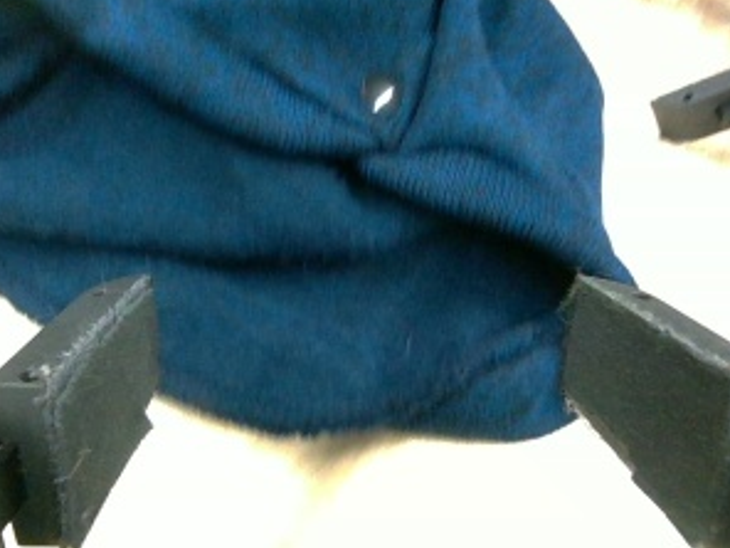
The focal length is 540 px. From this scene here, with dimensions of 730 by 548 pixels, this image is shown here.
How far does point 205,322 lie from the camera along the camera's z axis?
141mm

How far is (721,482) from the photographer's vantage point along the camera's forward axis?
71 mm

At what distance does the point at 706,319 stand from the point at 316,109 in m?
0.14

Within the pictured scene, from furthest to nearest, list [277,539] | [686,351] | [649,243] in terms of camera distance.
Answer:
[649,243] > [277,539] > [686,351]

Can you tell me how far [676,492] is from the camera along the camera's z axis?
77 mm

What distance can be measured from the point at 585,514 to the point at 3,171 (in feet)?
0.62

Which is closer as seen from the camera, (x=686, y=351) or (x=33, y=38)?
(x=686, y=351)

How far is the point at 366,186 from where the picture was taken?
5.80 inches

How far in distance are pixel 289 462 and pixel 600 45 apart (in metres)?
0.22

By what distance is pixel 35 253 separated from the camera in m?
0.14

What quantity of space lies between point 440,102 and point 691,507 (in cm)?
11.0

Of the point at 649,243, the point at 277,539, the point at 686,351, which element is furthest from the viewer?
the point at 649,243

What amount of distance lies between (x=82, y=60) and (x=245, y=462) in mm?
120

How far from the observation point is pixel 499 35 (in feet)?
0.65

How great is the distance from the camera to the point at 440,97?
5.88 inches

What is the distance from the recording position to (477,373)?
0.15m

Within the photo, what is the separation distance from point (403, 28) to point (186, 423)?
12.6cm

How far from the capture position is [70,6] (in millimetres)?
129

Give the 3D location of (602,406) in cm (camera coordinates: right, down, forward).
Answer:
(3.8, 2.1, 9.0)

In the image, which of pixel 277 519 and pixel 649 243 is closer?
pixel 277 519

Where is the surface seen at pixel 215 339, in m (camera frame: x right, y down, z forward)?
(-0.040, 0.018, 0.140)

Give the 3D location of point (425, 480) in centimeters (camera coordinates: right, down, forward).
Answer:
(1.6, 5.6, 14.7)

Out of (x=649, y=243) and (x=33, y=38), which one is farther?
(x=649, y=243)
